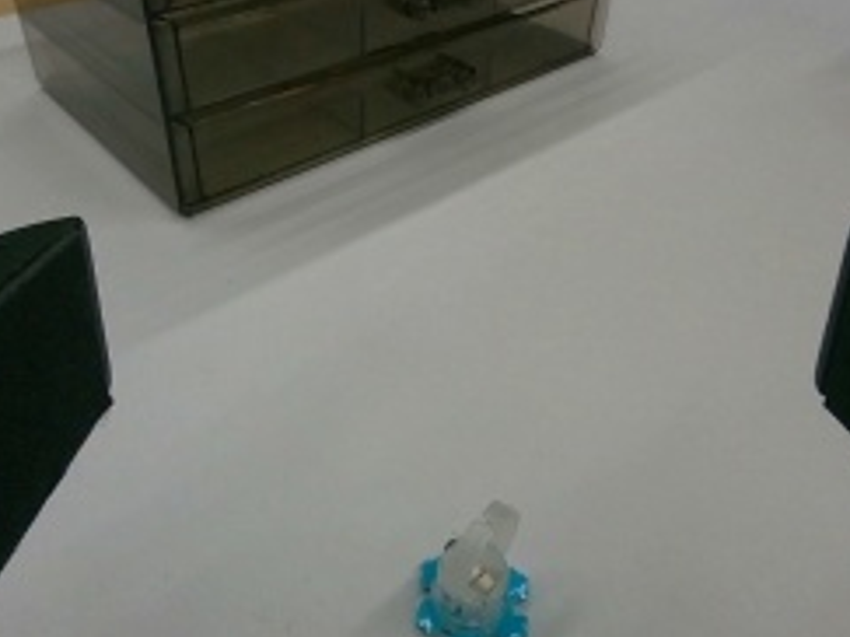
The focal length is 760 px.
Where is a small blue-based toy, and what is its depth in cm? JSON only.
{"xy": [473, 586], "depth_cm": 14.9}
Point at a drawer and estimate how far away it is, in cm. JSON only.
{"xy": [232, 54], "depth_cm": 24.7}
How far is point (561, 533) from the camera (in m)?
0.177
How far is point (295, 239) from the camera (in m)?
0.262
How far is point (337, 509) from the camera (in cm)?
18.1
